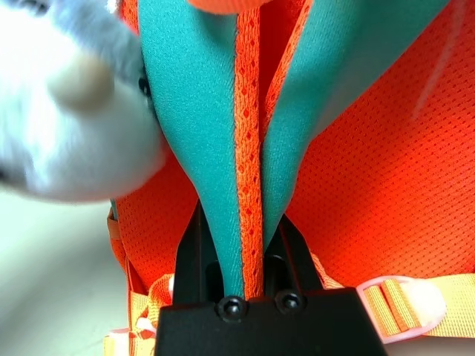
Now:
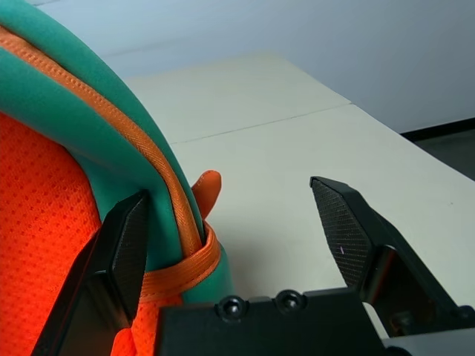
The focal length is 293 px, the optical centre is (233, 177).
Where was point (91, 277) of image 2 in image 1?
on the gripper
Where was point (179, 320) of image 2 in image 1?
on the gripper
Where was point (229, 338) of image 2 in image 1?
on the gripper
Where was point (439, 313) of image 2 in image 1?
on the gripper
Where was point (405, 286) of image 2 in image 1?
on the gripper
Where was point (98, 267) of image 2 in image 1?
on the gripper
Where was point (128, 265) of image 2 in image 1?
on the gripper
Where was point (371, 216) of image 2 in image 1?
on the gripper
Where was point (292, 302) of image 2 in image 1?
on the gripper
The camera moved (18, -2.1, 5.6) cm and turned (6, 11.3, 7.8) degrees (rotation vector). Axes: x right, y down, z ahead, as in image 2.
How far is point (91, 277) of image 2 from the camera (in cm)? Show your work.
Same point in image 1: it moves with the camera, so can't triangulate
Depth by eye ≈ 7.7 cm
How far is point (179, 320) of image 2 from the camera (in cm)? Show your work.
Same point in image 1: it moves with the camera, so can't triangulate
Depth by eye ≈ 6.4 cm
